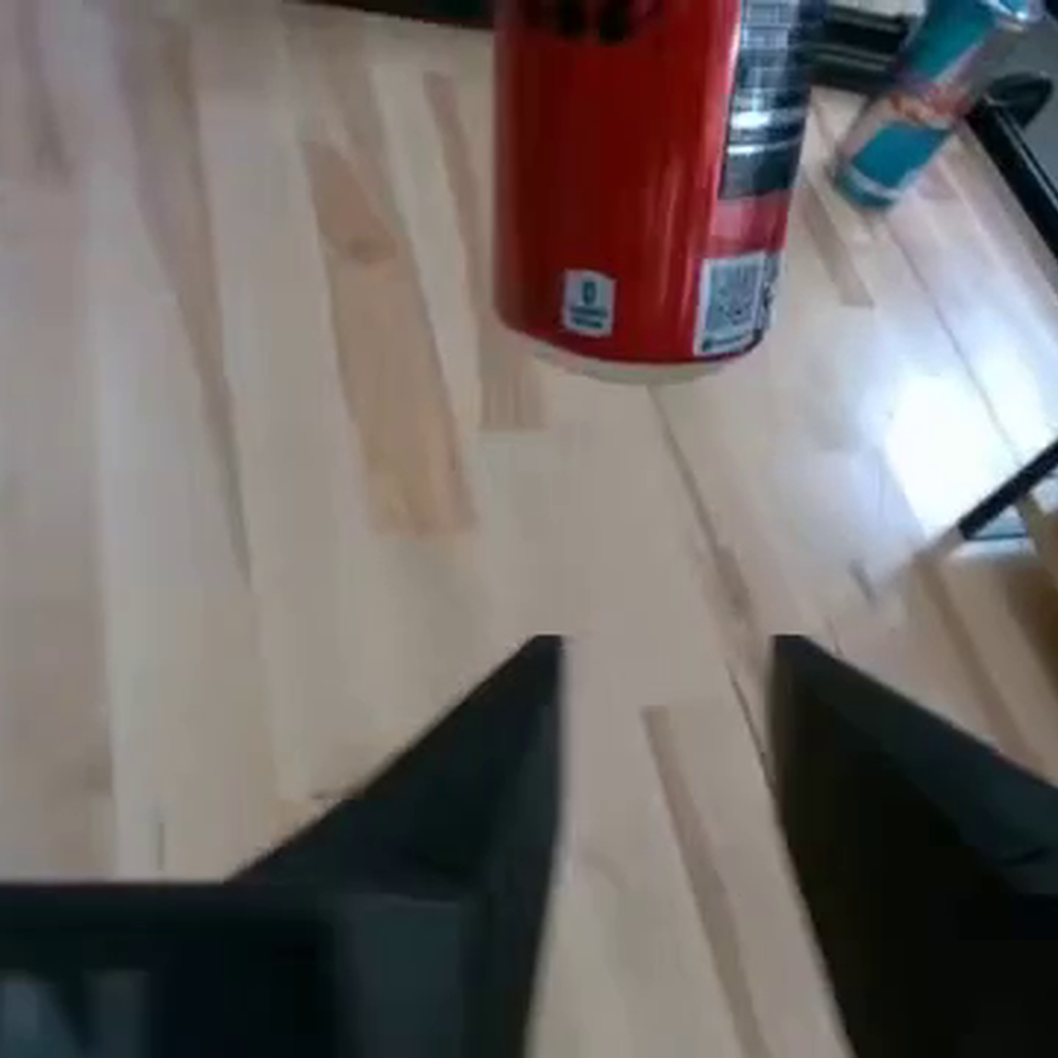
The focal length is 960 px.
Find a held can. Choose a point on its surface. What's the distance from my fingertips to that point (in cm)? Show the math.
Where the fingertips would meet: pixel (685, 685), depth ≈ 10.9 cm
Held can: pixel (630, 177), depth ≈ 18.1 cm
Forward = object depth - fingertip depth = 18.1 - 10.9 = 7.2 cm
Right of the fingertips ≈ -0.3 cm
Down from the fingertips ≈ -8.4 cm
Straight-line distance = √(forward² + right² + down²) = √(7.2² + (-0.3)² + (-8.4)²) = 11.1 cm
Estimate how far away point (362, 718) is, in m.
0.322
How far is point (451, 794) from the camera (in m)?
0.069
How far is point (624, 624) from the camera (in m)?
0.377
